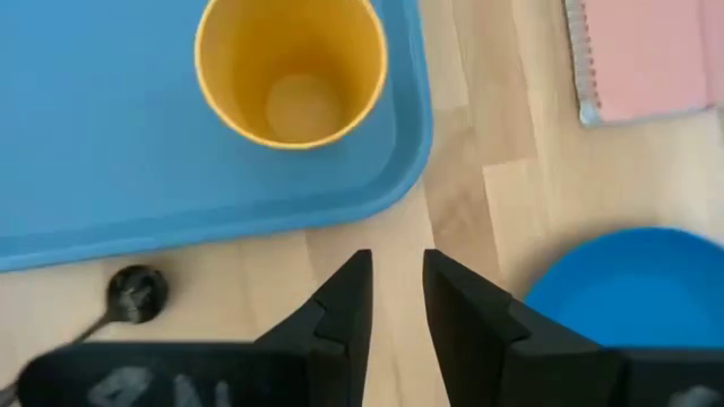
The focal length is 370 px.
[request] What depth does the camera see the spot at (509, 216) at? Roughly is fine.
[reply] 286 mm
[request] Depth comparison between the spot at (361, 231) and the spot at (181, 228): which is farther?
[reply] the spot at (361, 231)
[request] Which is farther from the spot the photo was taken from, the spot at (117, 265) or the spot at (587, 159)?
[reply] the spot at (587, 159)
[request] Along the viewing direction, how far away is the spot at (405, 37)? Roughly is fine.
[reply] 255 mm
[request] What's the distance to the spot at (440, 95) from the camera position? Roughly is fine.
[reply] 278 mm
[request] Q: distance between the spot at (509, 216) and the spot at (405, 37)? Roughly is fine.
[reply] 154 mm
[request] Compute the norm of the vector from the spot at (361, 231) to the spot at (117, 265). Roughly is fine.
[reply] 170 mm
